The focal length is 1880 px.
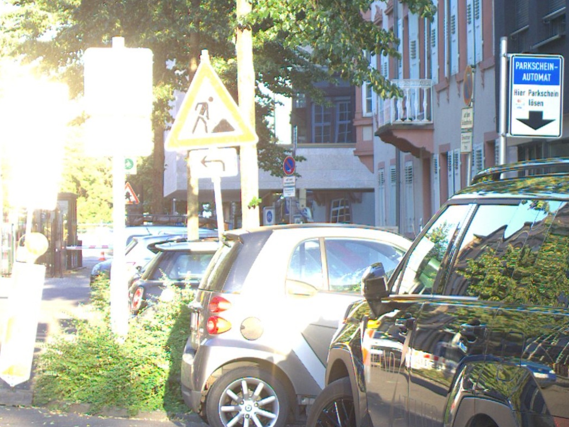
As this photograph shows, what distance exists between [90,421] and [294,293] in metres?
3.03

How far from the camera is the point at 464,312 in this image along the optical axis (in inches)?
301

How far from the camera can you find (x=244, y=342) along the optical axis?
509 inches

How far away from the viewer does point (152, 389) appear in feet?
51.7

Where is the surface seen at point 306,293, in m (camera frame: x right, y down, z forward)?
(0.15, 0.55, 12.99)

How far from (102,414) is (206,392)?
280 centimetres

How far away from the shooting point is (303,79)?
43631mm

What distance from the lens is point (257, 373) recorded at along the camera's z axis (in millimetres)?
12828

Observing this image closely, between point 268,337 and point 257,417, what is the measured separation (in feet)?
1.83

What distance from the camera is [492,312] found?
7.53m

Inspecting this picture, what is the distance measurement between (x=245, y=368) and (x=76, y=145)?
478 centimetres

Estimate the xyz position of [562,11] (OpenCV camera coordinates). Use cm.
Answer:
(420, -304, 2858)

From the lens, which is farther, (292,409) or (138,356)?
(138,356)

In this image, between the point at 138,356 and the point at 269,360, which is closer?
the point at 269,360

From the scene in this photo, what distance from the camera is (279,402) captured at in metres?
12.9

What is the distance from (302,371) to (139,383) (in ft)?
10.4

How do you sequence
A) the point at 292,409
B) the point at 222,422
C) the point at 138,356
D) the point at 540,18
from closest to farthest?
the point at 292,409, the point at 222,422, the point at 138,356, the point at 540,18

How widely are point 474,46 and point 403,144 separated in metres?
10.9

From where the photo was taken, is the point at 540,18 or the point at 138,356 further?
the point at 540,18

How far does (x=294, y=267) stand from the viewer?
1306 centimetres

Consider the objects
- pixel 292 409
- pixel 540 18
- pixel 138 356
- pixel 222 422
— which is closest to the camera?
pixel 292 409

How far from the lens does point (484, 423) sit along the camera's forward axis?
22.8 ft

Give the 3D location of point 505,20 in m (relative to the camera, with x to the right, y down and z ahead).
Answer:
(3.98, -3.45, 33.97)
